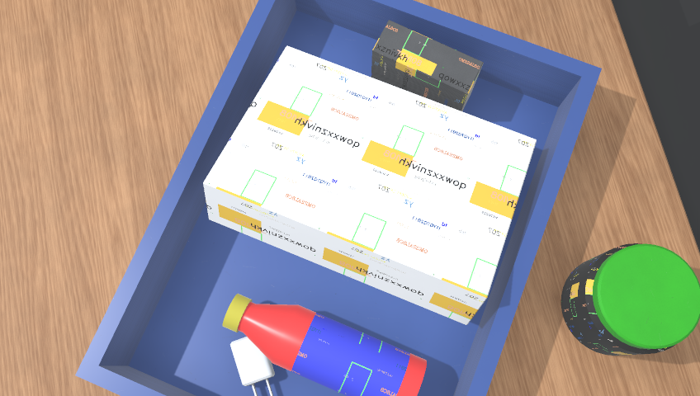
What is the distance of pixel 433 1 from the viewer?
69.6 cm

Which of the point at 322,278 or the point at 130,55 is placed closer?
the point at 322,278

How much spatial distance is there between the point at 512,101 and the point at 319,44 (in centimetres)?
19.5

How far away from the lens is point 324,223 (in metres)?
0.535

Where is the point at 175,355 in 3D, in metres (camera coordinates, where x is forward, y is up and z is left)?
(0.614, -0.139, 0.154)

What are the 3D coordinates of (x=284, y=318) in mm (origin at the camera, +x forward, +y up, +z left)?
(565, -98, 53)

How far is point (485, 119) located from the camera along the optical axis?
26.07 inches

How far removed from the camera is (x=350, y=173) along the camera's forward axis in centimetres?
56.0

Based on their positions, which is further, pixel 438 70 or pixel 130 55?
pixel 130 55

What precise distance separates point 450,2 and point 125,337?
0.440 m

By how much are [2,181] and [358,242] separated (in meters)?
0.362

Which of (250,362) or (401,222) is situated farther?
(250,362)

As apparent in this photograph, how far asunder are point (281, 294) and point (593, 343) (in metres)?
0.271

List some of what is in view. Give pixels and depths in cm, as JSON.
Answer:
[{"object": "jar", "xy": [631, 300], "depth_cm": 52.9}, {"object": "bottle", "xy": [326, 350], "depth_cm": 55.7}]

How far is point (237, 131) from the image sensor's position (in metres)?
0.569

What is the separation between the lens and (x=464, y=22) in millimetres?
608

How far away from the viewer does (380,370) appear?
21.84 inches

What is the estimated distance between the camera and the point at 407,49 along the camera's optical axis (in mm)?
602
